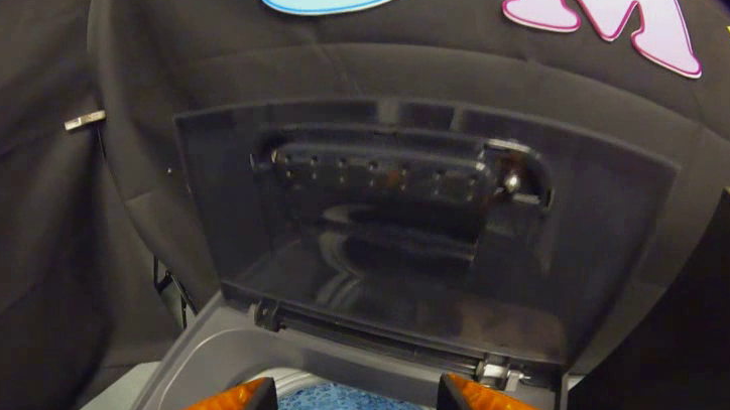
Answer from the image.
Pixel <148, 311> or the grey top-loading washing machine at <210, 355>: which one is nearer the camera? The grey top-loading washing machine at <210, 355>
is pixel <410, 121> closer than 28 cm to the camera Yes
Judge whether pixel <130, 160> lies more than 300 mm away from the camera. Yes
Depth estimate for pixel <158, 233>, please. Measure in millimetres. 810 mm
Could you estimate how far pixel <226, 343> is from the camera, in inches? 10.7 in
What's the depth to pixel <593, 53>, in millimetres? 345 mm
